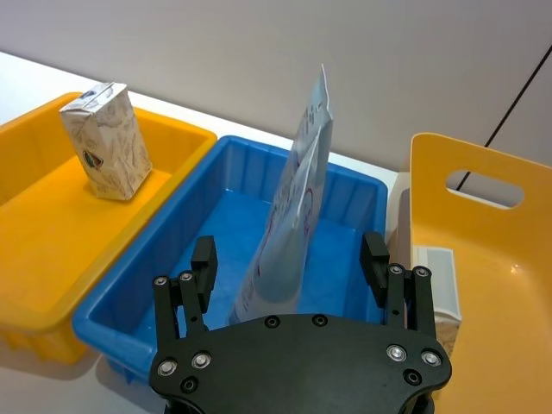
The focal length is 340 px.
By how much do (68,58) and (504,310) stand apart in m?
0.696

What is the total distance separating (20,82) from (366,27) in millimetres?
496

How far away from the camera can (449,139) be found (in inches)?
13.14

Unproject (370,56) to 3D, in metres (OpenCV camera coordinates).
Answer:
(0.118, -0.190, 0.428)

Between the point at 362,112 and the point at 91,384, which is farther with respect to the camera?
the point at 362,112

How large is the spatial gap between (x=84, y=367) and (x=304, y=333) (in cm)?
20.0

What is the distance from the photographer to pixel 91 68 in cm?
54.5

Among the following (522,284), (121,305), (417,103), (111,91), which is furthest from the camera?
(417,103)

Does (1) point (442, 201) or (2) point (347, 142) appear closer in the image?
(1) point (442, 201)

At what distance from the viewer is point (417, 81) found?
43.2 centimetres

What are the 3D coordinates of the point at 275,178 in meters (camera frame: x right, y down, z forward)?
(-0.002, -0.029, 0.365)

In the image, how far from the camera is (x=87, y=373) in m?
0.233

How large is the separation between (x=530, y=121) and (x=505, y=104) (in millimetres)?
40

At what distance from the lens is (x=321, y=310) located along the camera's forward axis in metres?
0.303

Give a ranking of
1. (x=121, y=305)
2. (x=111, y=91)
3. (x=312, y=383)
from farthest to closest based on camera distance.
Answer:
1. (x=111, y=91)
2. (x=121, y=305)
3. (x=312, y=383)

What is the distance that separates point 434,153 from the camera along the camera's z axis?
0.346 metres

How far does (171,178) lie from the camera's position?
0.289m

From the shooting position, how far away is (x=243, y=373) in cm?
10.1

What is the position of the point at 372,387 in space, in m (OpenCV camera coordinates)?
(0.027, 0.052, 0.095)

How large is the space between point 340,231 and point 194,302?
0.254 meters

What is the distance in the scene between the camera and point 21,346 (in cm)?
23.1

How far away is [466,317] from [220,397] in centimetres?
30.5

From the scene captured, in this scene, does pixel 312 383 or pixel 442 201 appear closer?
pixel 312 383
